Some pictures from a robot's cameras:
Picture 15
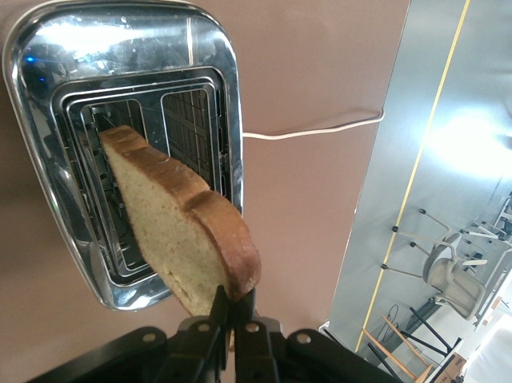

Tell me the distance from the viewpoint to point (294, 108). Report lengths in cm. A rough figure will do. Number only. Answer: 55
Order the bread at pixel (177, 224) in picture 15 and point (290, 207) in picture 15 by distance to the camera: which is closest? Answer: bread at pixel (177, 224) in picture 15
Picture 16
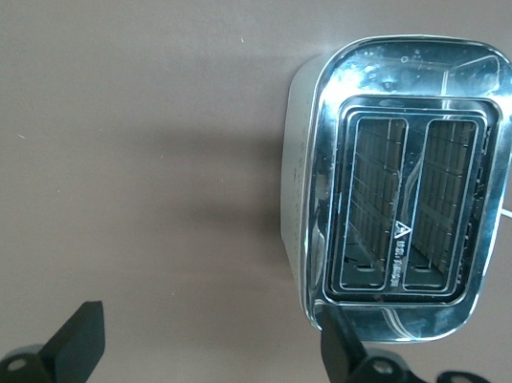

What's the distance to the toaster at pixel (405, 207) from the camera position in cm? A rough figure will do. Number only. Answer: 29
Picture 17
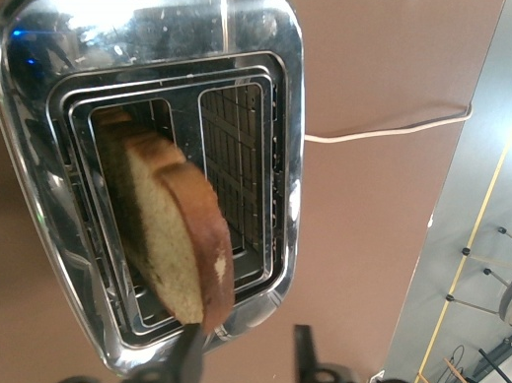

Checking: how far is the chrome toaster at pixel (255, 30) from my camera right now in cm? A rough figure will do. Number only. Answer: 19
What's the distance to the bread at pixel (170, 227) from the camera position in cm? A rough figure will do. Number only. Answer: 18
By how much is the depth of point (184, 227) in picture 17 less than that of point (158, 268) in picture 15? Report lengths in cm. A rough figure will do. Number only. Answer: 6
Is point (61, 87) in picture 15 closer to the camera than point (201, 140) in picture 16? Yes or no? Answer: Yes.
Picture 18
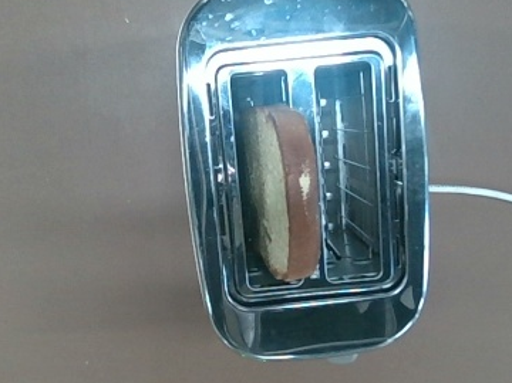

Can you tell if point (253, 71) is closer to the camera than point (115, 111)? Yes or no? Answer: Yes.
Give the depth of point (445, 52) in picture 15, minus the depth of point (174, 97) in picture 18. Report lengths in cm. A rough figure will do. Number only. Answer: 185
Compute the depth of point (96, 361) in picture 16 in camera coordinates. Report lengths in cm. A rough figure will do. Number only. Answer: 14
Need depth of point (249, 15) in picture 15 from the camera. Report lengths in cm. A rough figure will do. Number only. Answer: 42
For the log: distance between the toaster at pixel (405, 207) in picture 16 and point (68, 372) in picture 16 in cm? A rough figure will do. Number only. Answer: 25
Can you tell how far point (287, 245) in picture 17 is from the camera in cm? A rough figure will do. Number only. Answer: 28
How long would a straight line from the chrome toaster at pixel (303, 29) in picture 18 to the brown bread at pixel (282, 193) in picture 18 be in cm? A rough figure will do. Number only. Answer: 11
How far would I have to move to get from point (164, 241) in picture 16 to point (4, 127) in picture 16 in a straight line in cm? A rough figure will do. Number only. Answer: 24
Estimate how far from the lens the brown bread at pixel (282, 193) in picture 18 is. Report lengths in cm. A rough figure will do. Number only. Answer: 31
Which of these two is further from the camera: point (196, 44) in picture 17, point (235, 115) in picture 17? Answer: point (235, 115) in picture 17
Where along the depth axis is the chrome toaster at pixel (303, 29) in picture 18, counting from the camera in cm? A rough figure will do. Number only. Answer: 34
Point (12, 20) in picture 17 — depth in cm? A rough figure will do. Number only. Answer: 15
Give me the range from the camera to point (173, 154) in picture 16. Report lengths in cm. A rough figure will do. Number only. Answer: 45
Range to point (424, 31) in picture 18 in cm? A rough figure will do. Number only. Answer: 53
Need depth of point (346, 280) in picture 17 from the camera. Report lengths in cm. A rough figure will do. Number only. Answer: 68
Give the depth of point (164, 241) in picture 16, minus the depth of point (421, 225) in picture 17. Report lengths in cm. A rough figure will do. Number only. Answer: -25
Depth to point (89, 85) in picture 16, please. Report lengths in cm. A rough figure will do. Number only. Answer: 43
